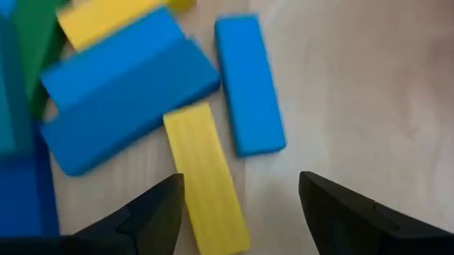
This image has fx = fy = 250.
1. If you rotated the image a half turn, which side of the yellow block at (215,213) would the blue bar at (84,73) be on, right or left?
Right.
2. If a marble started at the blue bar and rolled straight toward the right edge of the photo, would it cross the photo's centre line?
Yes.
